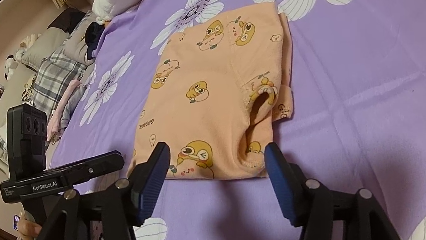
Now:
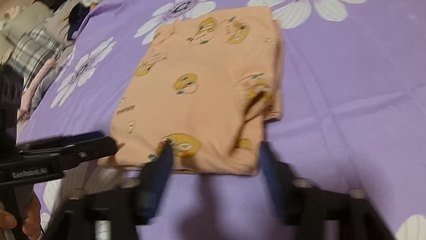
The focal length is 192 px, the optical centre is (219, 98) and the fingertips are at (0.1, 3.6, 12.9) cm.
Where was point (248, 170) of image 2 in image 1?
[261, 172]
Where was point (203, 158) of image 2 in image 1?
[219, 164]
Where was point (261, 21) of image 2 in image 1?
[266, 17]
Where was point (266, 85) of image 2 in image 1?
[270, 85]
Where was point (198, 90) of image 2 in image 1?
[209, 97]
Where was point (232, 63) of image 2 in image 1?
[240, 66]
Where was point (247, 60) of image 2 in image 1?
[254, 61]
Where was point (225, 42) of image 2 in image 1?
[232, 44]
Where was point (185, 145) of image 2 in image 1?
[202, 153]
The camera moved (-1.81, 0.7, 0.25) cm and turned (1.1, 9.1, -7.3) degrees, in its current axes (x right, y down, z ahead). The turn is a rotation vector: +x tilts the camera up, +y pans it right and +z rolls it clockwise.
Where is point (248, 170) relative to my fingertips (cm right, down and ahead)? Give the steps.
Same point in image 1: (261, 172)
Lens distortion: small
Corrected for the turn = (261, 172) rotated by (-1.1, -9.1, 7.3) degrees = (220, 178)
Disparity in x = 220 - 248 = -28 px
Pixels from centre = 220 - 219 = 1 px
Depth = (focal length * move right - pixels from centre * move ahead) / disparity = (192 * (-1.81) - 1 * 0.25) / (-28) = (-347.52 - 0.25) / (-28) = -347.77 / (-28) = 12.4 cm
Right of the camera ~ 2.0 cm
Down from the camera ~ 5.0 cm
Offset = (right, down, depth) - fingertips = (2.0, 5.0, 12.4) - (0.1, 3.6, 12.9) = (1.9, 1.4, -0.5) cm
Would the fingertips close on that exact spot? maybe
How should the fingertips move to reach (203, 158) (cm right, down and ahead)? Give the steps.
Same point in image 1: (219, 164)
Lens distortion: small
Corrected for the turn = (219, 164) rotated by (-1.1, -9.1, 7.3) degrees = (179, 167)
Disparity in x = 179 - 203 = -24 px
Pixels from centre = 179 - 219 = -40 px
Depth = (focal length * move right - pixels from centre * move ahead) / disparity = (192 * (-1.81) - (-40) * 0.25) / (-24) = (-347.52 - (-10)) / (-24) = -337.52 / (-24) = 14.1 cm
Right of the camera ~ -1.1 cm
Down from the camera ~ 4.6 cm
Offset = (right, down, depth) - fingertips = (-1.1, 4.6, 14.1) - (0.1, 3.6, 12.9) = (-1.2, 1.0, 1.2) cm
Would the fingertips close on that exact spot? maybe
